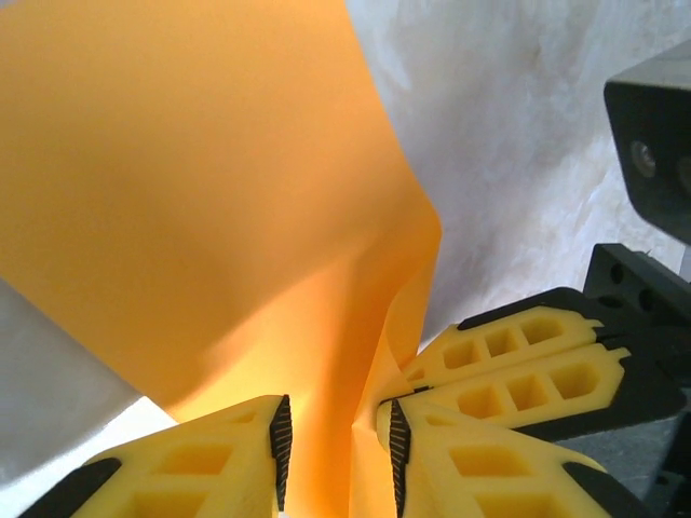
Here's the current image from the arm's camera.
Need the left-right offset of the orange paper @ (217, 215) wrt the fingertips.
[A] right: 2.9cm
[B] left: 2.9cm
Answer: B
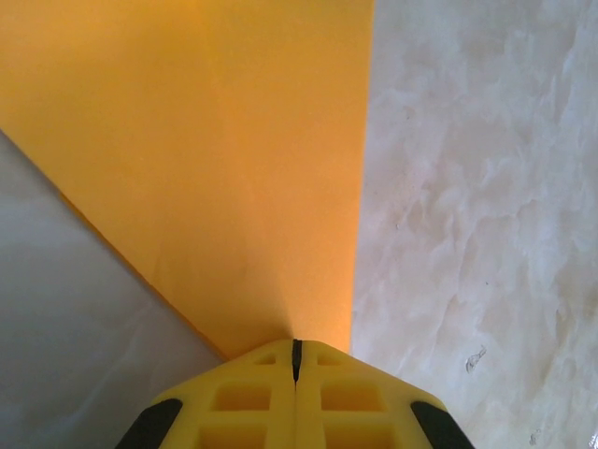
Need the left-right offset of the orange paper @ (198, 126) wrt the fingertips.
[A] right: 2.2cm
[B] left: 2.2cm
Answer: B
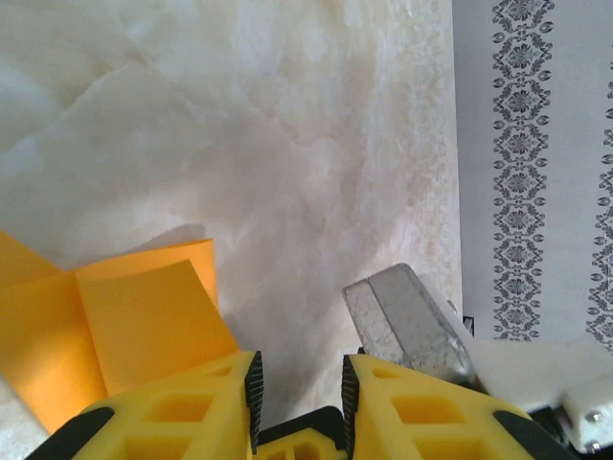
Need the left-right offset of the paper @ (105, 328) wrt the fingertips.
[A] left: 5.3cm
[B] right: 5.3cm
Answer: A
